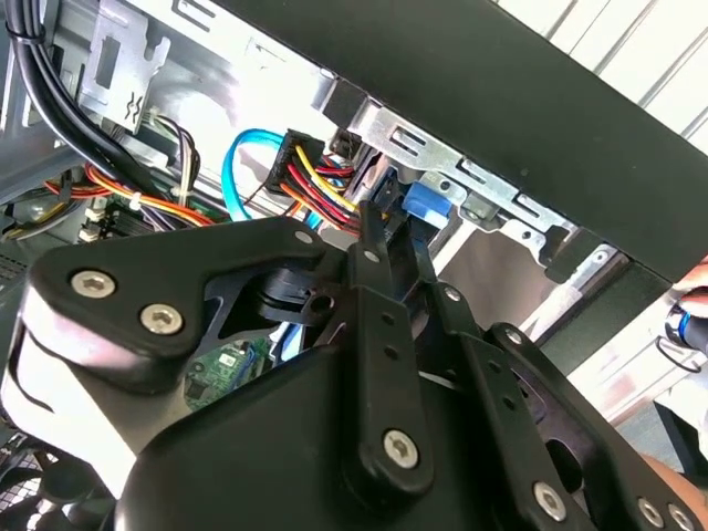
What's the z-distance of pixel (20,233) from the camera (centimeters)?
It's 31.9 centimeters away.
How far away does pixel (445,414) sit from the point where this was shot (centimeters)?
Roughly 8.6 centimeters from the viewpoint.
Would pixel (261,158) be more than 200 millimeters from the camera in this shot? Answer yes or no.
Yes.
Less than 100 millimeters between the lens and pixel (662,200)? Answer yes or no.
No.
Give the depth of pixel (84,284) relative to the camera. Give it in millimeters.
Roughly 71 millimeters from the viewpoint.
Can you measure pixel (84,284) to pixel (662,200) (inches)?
I get 6.0 inches.
